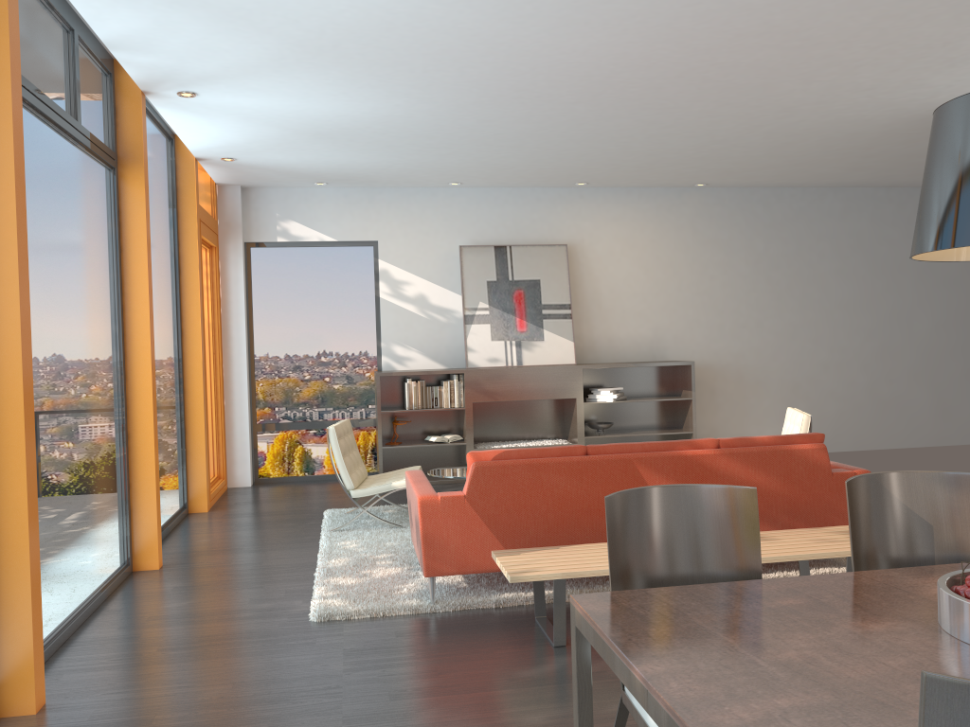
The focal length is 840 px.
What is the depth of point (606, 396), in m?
9.030
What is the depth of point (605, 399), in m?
9.030
